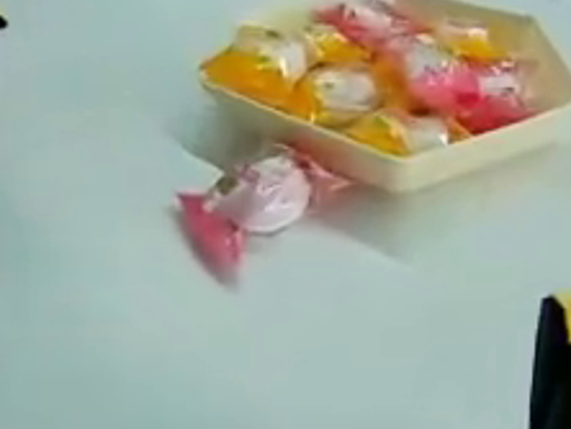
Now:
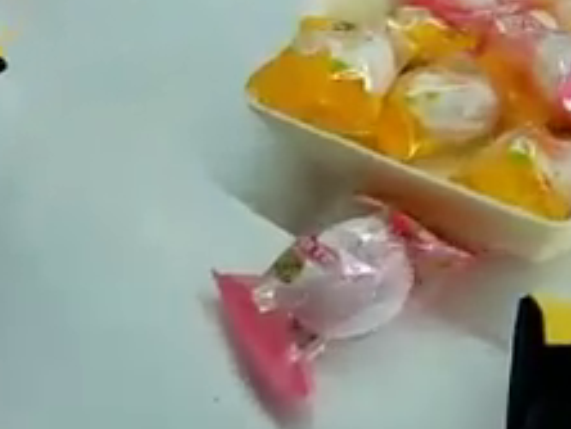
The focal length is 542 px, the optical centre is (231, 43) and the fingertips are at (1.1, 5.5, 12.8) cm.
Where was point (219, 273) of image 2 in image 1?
[181, 193]
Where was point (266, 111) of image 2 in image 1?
[213, 87]
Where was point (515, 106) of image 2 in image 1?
[390, 96]
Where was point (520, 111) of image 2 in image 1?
[392, 99]
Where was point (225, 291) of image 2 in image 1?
[185, 204]
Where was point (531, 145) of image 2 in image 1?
[392, 117]
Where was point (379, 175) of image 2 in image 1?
[289, 130]
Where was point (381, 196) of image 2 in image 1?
[289, 143]
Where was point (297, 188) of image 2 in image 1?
[232, 143]
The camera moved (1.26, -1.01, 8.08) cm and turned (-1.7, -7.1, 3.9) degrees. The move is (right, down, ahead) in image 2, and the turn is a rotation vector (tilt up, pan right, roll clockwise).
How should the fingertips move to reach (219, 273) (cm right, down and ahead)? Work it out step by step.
Same point in image 1: (181, 193)
Lens distortion: too large to triangulate
Depth ≈ 15.6 cm
Right of the camera ≈ -0.4 cm
Down from the camera ≈ 7.1 cm
Offset = (right, down, depth) − fingertips = (-0.4, 7.1, 15.6) − (1.1, 5.5, 12.8) = (-1.5, 1.6, 2.8) cm
Is that point where the fingertips would close? no
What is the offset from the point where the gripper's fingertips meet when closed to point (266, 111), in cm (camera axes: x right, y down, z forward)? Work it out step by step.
Same point in image 1: (213, 87)
Lens distortion: small
Corrected for the turn = (213, 87) rotated by (1.7, 7.1, -3.9) degrees = (283, 70)
Parallax in y = 70 − 111 = -41 px
Pixels from centre = 70 − 43 = 27 px
Depth = (focal length × move down − pixels from centre × move ahead) / parallax = (542 × (-1.01) − 27 × 8.08) / (-41) = (-547.42 − 218.16) / (-41) = -765.58 / (-41) = 18.7 cm
Right of the camera = (x − centre x) × depth / focal length = (266 − 231) × 18.7 / 542 = 1.2 cm
Down from the camera = (y − centre y) × depth / focal length = (111 − 43) × 18.7 / 542 = 2.3 cm
Offset = (right, down, depth) − fingertips = (1.2, 2.3, 18.7) − (1.1, 5.5, 12.8) = (0.1, -3.2, 5.9) cm
Is that point where the fingertips would close? no
